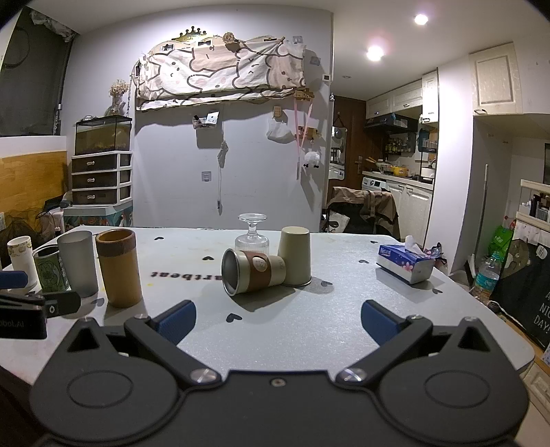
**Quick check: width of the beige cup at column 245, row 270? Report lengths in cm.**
6.8 centimeters

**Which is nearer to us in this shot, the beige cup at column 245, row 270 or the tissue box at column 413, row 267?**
the beige cup

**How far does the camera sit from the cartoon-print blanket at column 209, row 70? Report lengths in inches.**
43.8 inches

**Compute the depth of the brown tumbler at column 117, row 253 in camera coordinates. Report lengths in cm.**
33.2 centimeters

